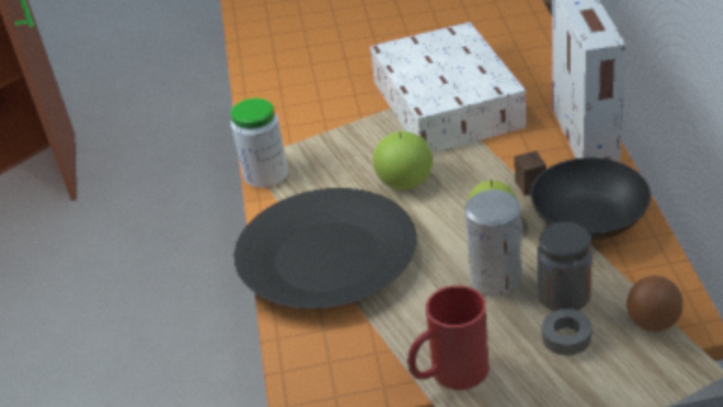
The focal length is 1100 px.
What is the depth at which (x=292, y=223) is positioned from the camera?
4.896ft

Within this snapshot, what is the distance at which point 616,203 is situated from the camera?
1455 millimetres

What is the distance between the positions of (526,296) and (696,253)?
847mm

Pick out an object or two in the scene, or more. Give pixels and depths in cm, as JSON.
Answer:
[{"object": "ball", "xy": [655, 303], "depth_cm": 123.1}, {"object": "jar", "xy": [259, 142], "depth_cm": 151.9}, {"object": "can", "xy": [493, 242], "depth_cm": 129.1}, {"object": "bowl", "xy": [591, 196], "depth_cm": 147.4}]

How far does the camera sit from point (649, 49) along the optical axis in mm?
2148

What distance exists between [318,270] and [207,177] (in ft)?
4.414

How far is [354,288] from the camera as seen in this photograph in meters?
1.380

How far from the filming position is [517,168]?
4.904 ft

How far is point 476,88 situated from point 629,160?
0.243 m

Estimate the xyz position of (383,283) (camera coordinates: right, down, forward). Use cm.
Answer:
(2.8, 9.8, 136.3)

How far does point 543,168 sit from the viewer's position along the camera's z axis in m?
1.476

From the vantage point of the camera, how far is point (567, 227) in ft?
4.228

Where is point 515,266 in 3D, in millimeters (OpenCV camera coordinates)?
(187, 76, 1328)

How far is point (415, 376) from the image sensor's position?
121.4cm

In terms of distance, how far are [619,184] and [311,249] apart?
1.378 feet
